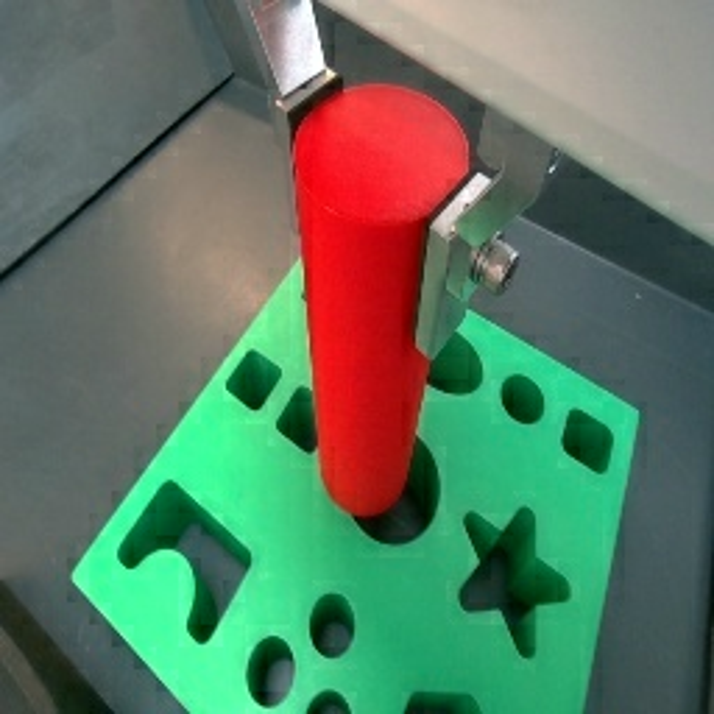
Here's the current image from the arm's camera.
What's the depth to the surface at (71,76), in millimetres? 407
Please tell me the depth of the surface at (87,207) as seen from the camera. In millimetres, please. 410
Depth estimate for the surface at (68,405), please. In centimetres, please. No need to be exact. 31
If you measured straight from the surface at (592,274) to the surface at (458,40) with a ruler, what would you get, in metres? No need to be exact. 0.36
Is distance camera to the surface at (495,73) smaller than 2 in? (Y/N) N
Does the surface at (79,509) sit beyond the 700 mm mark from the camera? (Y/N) N
